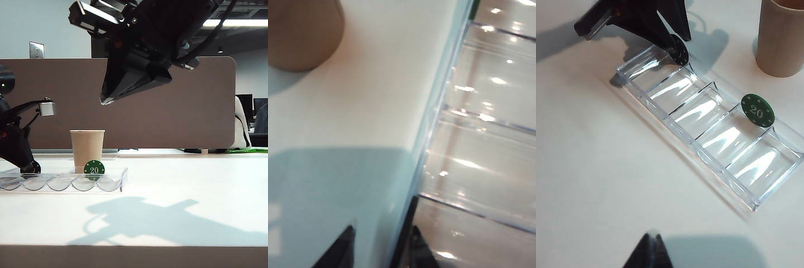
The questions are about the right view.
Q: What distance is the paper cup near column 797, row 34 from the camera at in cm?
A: 24.8 cm
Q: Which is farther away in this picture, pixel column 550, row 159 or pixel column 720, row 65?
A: Pixel column 720, row 65
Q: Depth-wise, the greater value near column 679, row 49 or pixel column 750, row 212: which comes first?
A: Pixel column 750, row 212
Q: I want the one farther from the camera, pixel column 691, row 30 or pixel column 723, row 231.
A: Pixel column 691, row 30
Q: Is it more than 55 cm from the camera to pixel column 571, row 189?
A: No
